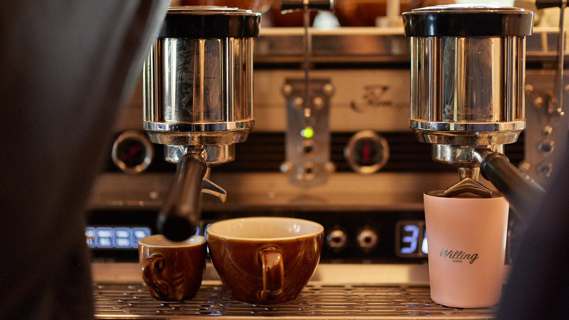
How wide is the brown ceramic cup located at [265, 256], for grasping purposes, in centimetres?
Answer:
10.2 centimetres
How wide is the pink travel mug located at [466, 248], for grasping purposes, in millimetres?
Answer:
73 millimetres
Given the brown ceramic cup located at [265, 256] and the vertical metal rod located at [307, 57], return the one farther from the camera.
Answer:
the vertical metal rod
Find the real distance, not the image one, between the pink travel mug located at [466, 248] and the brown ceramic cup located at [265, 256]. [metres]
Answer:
0.190 metres
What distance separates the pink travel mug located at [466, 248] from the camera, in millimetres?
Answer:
877 millimetres
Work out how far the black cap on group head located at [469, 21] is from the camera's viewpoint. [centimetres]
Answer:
86.3 centimetres
